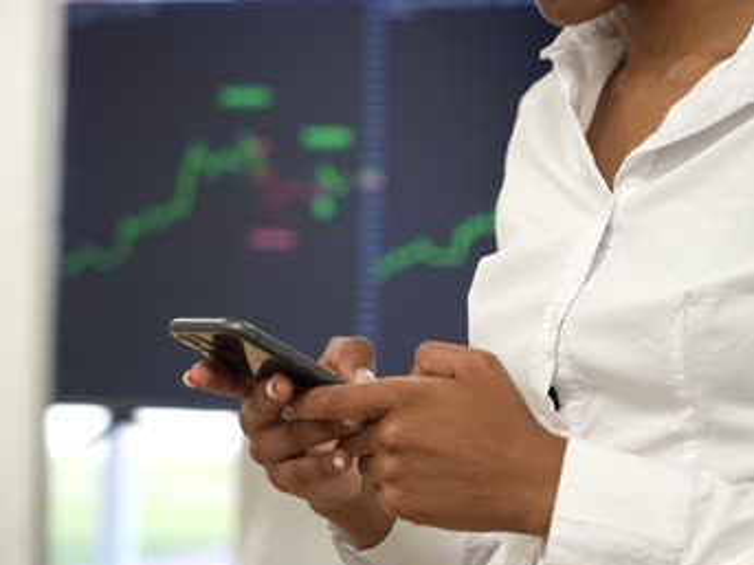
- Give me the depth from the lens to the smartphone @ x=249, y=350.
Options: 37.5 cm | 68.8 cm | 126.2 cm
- 126.2 cm
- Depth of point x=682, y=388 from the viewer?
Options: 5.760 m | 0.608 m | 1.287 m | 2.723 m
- 1.287 m
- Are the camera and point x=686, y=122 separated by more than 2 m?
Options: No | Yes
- No
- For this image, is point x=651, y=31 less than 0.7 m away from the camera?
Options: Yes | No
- No
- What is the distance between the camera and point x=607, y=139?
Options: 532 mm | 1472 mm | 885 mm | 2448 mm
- 1472 mm
